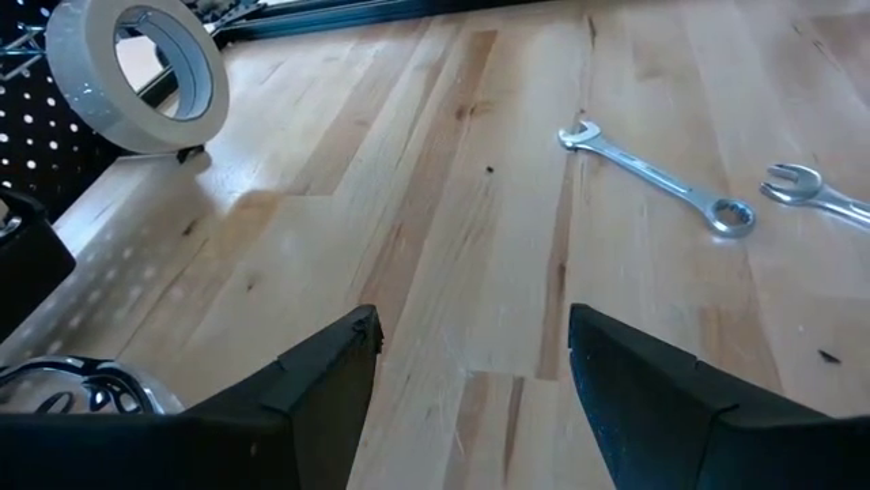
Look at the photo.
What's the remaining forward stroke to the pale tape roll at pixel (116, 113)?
About 20.0 centimeters
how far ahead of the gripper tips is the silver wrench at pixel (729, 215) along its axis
About 13.7 centimeters
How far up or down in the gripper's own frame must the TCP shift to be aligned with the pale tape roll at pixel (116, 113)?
Up 4.1 centimeters
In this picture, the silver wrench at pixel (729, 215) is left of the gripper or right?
Right
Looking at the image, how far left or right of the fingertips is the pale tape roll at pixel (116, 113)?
Left 22.1 centimeters
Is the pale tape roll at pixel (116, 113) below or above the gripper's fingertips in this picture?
Above
